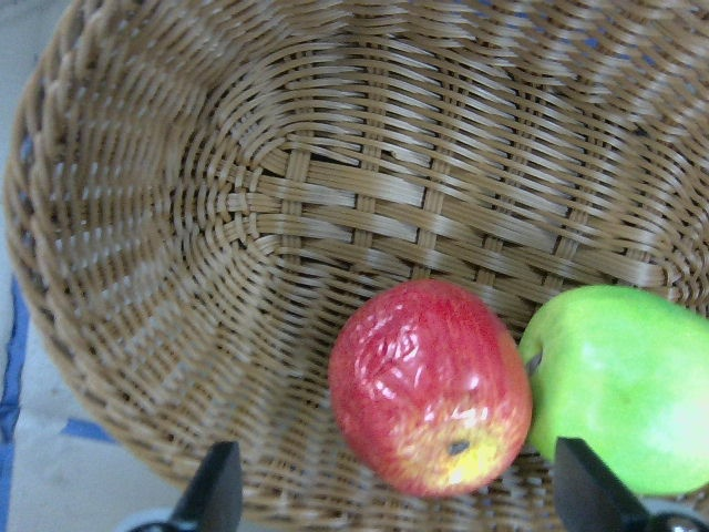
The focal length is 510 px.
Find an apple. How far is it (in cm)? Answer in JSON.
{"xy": [447, 412], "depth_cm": 17.6}
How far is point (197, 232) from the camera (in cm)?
23.6
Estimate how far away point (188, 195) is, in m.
0.232
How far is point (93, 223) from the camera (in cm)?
19.9
